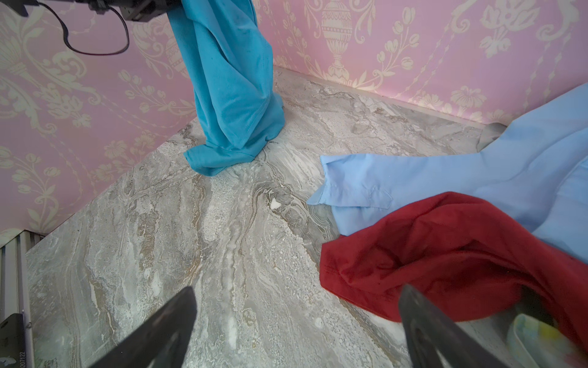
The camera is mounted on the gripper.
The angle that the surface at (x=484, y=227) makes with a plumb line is 1°.
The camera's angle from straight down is 37°.
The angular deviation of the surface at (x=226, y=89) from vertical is 21°.
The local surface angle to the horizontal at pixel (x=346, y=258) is 58°.
